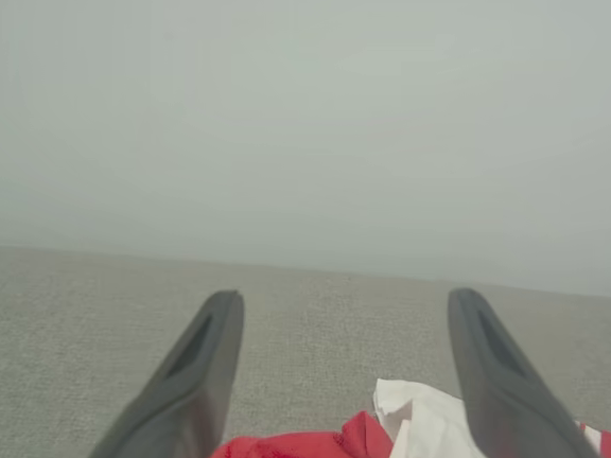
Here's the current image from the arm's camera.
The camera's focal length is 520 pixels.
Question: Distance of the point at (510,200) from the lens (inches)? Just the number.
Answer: 24.1

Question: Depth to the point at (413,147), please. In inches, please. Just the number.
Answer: 23.1

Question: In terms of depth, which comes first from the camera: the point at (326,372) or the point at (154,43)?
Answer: point at (326,372)

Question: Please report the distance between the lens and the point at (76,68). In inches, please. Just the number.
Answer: 21.7

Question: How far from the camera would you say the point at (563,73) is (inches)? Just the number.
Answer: 21.8

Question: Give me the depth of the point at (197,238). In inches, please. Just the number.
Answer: 24.7

